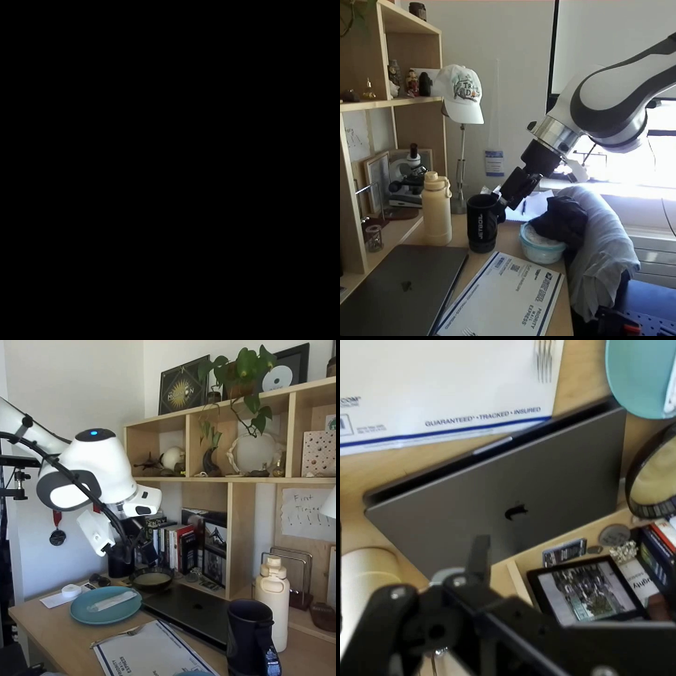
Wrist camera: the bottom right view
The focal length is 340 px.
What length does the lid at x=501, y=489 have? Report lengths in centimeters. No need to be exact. 37 cm.
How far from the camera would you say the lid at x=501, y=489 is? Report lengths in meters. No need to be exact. 0.49 m.
